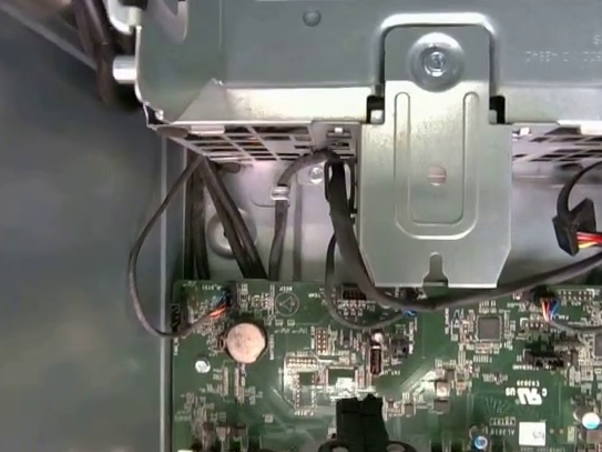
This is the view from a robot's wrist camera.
estimated depth of the surface at (200,80) (cm): 14.7
depth diff the coin cell battery at (246,340) - the grey metal bracket at (434,178) (cm): 8.2
sensor-to-green motherboard at (445,339) distance (cm): 21.9
the surface at (436,106) camera distance (cm): 13.9
the coin cell battery at (246,340) to the green motherboard at (445,339) dist (cm): 10.0
